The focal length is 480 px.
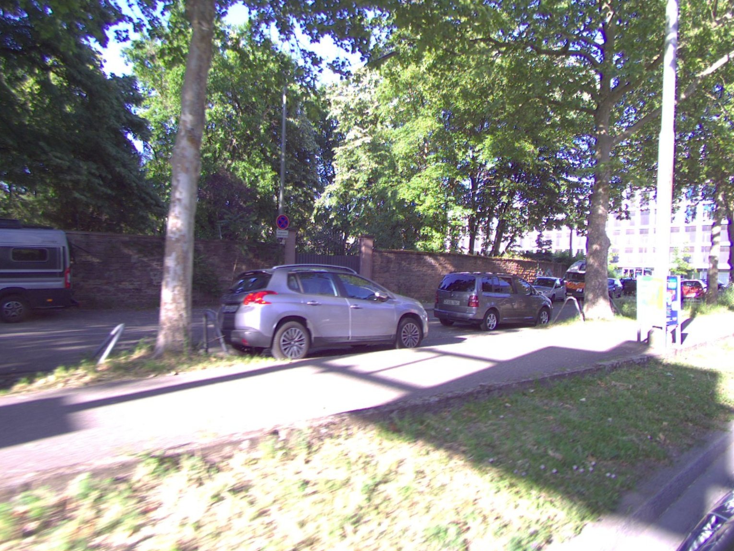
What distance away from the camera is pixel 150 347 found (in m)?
6.40

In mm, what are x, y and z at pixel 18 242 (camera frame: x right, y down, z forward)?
(-9451, -858, 12412)

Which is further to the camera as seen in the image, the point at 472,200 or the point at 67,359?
the point at 472,200

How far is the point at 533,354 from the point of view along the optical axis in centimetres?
754

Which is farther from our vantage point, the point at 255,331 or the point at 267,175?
the point at 267,175

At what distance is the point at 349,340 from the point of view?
8030 mm

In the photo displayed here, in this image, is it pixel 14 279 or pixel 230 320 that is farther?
pixel 14 279

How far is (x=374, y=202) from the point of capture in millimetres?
39757

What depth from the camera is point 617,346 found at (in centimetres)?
851

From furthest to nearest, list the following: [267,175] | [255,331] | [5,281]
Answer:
[267,175] > [5,281] > [255,331]

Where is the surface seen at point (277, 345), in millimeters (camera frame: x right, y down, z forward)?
(-1352, 1009, 7101)

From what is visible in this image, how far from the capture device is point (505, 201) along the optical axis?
3425 centimetres

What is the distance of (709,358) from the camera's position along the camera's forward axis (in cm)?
791

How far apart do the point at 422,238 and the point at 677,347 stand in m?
20.7

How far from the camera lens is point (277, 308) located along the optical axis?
7177 millimetres

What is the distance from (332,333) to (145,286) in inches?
462

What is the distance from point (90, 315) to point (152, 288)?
2.97 m

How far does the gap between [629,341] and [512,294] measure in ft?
16.5

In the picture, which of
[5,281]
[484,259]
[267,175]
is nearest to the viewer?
[5,281]

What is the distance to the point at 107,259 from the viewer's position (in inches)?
631

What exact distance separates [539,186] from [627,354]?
2699 cm

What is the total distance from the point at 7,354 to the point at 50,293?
6232 millimetres

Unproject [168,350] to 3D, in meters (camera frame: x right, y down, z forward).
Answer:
(-2.71, 0.98, 6.37)
